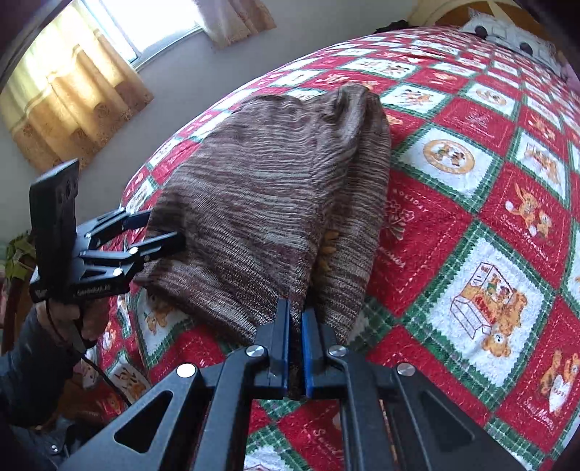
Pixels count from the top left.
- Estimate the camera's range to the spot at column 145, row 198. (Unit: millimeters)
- Roughly 296 mm
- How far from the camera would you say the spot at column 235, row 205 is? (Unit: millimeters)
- Roughly 143 mm
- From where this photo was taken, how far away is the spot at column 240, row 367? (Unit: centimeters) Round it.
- Roughly 7 cm
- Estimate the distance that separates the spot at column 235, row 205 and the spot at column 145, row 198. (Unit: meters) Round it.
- Roughly 0.26 m
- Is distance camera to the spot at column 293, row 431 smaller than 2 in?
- Nope
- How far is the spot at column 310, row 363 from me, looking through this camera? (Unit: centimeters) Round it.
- Roughly 7 cm
